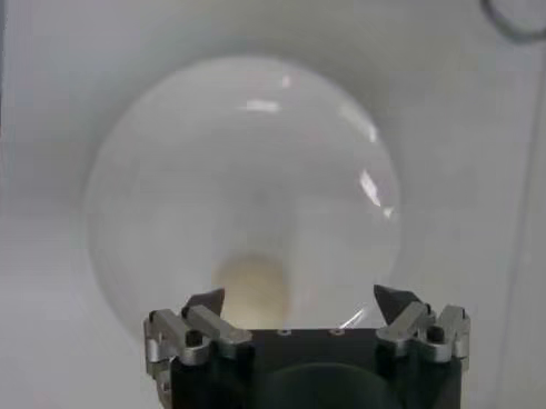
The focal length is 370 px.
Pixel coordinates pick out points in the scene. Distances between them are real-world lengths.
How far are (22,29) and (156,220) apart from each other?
0.644 ft

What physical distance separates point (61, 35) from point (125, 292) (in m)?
0.237

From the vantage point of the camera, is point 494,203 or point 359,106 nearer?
point 359,106

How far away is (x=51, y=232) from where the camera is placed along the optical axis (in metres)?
0.335

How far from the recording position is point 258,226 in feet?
1.243

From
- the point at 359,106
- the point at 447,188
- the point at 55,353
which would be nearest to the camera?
the point at 55,353

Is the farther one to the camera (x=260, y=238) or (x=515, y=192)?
(x=515, y=192)

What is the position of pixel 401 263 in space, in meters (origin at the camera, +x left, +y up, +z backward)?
(-0.153, -0.071, -0.429)

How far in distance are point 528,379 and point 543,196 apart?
25.9 cm

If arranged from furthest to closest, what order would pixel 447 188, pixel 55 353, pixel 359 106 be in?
pixel 447 188 > pixel 359 106 > pixel 55 353

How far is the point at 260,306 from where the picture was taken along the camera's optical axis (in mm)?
385

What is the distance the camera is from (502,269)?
468 mm

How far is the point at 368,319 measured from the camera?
1.361ft

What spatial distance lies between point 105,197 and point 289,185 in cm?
17.6

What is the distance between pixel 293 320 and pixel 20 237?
10.72 inches

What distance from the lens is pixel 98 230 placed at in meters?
0.338

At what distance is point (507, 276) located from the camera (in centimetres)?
47.1

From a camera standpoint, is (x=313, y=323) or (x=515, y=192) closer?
(x=313, y=323)

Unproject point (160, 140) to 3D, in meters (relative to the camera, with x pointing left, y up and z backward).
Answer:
(0.103, 0.059, -0.341)

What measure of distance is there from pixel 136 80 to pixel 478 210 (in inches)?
16.45

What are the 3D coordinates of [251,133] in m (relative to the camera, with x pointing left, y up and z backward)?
(0.021, 0.070, -0.366)

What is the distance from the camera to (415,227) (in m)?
0.429

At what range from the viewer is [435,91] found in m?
0.421
